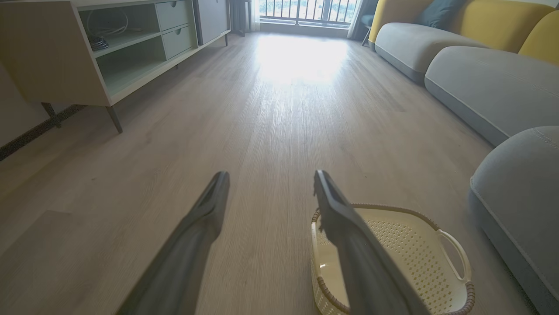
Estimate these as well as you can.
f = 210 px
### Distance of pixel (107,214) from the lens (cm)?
The camera is 63.9 cm from pixel (107,214).

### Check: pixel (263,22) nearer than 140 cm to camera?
no

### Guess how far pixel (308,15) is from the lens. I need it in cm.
324.6 cm, roughly.

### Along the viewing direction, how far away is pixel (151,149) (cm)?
About 89.0 cm from the camera.

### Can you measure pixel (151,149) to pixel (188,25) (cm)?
Roughly 103.4 cm.

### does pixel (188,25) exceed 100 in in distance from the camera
no

